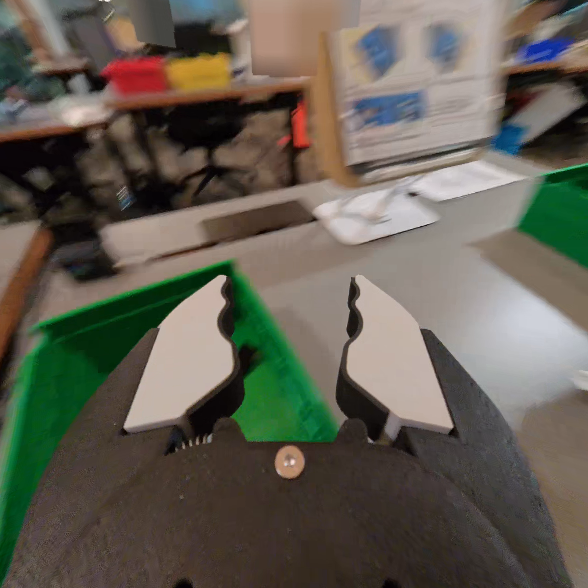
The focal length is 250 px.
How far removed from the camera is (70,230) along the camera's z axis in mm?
411

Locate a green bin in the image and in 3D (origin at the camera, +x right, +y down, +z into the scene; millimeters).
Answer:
[95,343], at (-229, 57, 285)

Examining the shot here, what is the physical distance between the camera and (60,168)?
4.467 ft

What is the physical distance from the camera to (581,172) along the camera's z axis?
472mm

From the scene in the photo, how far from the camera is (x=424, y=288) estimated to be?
403 millimetres

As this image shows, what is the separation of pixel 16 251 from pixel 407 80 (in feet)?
2.263

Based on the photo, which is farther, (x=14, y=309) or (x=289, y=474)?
(x=14, y=309)

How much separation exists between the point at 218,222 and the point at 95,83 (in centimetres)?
356.0

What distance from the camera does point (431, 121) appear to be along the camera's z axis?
0.379m

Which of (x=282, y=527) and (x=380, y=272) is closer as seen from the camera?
(x=282, y=527)

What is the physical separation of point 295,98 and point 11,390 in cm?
183.9

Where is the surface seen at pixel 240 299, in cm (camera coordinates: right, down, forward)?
(-7.2, 0.7, 33.1)

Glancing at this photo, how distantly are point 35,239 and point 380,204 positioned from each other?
2.298 feet

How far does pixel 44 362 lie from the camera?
0.231 metres

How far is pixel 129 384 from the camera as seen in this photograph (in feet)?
0.228

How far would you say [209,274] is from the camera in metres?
0.301

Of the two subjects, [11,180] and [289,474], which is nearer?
[289,474]

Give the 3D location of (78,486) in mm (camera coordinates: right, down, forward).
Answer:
(-43, 39, 50)
